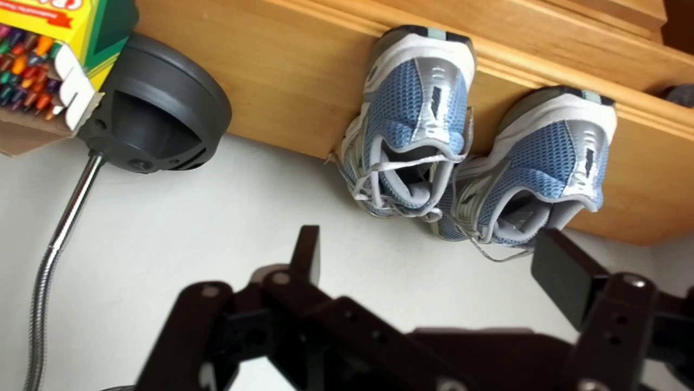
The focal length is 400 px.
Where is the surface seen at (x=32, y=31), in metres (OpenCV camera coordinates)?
(-0.206, -0.107, 0.258)

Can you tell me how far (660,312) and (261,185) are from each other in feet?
1.432

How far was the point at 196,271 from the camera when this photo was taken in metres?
0.451

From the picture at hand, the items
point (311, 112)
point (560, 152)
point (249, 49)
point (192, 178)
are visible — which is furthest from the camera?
point (192, 178)

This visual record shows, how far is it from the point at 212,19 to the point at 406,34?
16.2cm

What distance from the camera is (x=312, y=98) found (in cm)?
40.1

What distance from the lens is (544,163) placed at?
1.049 feet

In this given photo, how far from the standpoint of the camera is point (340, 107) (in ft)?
1.331

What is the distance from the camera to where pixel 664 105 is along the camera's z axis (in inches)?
13.48

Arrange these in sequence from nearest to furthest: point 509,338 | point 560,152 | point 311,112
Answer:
point 509,338, point 560,152, point 311,112

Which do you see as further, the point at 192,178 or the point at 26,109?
the point at 192,178

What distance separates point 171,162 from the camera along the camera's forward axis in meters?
0.404

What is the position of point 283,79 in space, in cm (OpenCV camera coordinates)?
(-6.5, -11.3, 38.3)

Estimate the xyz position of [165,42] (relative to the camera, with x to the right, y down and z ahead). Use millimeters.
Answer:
(-168, -140, 361)

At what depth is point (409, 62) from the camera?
11.47 inches

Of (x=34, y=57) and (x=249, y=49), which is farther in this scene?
(x=249, y=49)

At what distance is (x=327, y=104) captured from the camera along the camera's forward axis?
40.5 cm

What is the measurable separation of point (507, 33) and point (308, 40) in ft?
0.580

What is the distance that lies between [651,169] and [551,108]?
162 mm

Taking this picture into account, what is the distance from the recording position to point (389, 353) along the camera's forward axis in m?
0.079

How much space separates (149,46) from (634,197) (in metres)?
0.525

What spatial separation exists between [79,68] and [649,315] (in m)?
0.341

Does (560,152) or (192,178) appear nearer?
(560,152)
